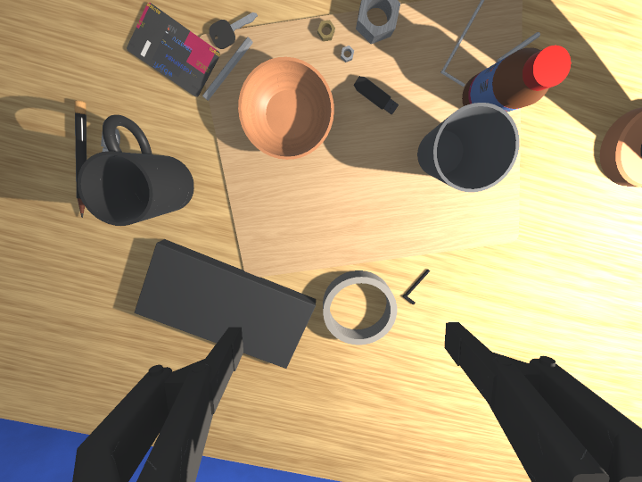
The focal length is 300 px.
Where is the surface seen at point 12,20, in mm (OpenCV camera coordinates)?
(-325, -232, 321)

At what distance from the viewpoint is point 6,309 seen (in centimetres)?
39.7

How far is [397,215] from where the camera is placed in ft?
1.221

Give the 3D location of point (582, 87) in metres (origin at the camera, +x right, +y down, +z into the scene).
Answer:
(0.295, -0.173, 0.343)

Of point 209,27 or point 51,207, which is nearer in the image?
point 209,27

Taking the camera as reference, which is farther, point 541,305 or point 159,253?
point 541,305

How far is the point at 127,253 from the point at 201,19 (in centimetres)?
28.2

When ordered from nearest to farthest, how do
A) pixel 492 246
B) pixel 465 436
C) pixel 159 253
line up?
pixel 159 253 < pixel 492 246 < pixel 465 436

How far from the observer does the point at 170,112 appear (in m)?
0.344

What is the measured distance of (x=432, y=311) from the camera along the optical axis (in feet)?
1.331

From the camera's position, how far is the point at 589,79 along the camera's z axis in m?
0.342

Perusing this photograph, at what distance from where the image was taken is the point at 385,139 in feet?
1.152

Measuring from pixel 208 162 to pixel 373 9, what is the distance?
9.57 inches

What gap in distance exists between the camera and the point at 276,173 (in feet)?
1.176

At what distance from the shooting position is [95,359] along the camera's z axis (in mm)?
416

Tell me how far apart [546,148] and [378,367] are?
0.346 meters

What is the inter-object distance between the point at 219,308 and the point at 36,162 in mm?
271
